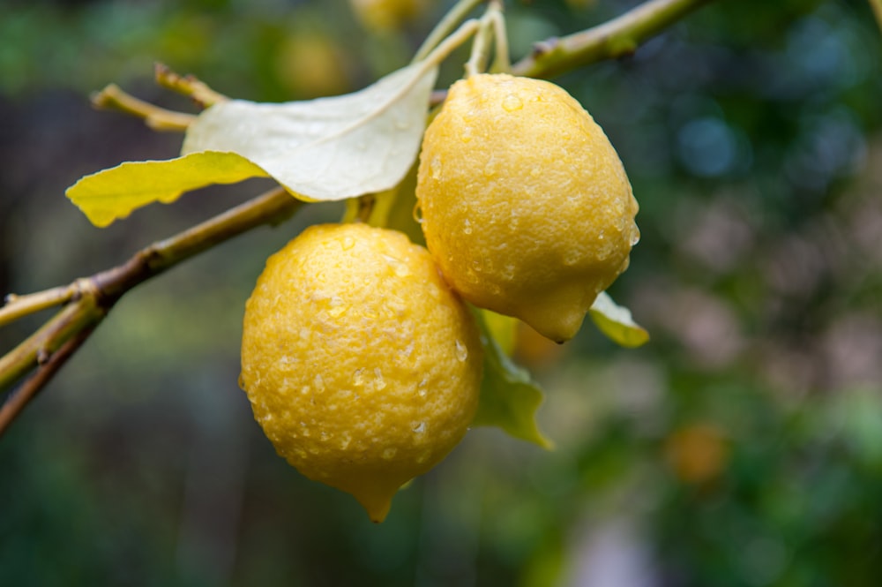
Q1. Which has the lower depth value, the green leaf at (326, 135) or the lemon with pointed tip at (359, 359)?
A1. The lemon with pointed tip.

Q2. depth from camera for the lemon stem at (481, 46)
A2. 37.1 cm.

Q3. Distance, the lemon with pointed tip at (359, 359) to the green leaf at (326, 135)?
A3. 8.5 cm.

